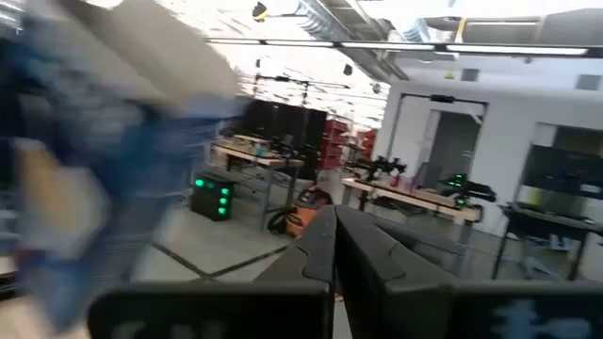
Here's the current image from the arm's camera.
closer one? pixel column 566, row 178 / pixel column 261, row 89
Closer: pixel column 566, row 178
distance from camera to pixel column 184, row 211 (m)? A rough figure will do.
3.7 meters, roughly.
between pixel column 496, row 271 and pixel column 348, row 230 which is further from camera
Pixel column 496, row 271 is deeper.
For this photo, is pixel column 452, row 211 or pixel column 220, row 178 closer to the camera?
That would be pixel column 452, row 211.
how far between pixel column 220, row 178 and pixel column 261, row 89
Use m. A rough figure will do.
Close to 2.2 meters.
